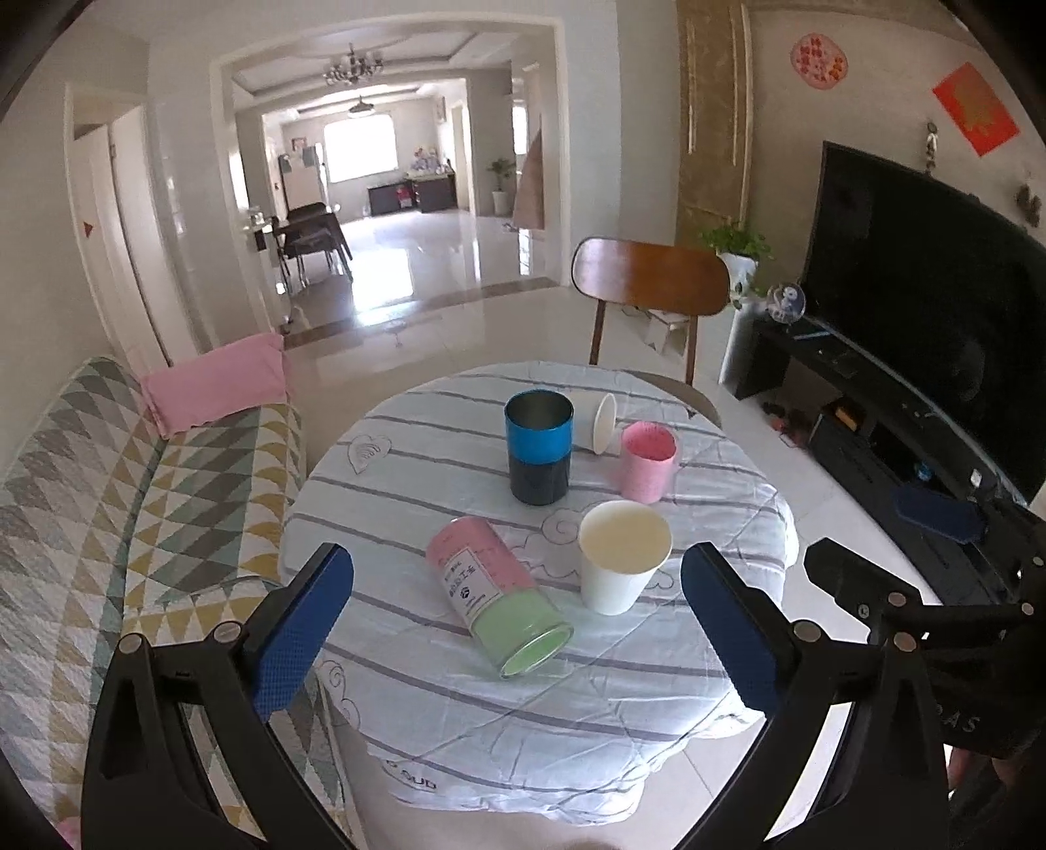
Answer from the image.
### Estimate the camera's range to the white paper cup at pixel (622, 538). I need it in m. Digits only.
0.277

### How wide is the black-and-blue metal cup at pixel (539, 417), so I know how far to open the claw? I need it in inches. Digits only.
2.3

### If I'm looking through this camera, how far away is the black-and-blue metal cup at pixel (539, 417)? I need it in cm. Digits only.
39.5

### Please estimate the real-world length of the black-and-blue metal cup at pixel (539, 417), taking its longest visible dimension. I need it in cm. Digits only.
11.8

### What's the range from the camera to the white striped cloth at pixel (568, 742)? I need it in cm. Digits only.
23.1

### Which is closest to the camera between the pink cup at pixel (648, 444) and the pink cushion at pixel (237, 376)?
pink cup

